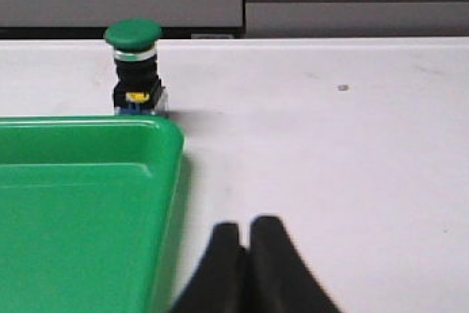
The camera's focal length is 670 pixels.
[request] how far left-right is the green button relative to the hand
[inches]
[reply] left 3.0 in
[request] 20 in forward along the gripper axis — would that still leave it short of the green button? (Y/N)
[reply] N
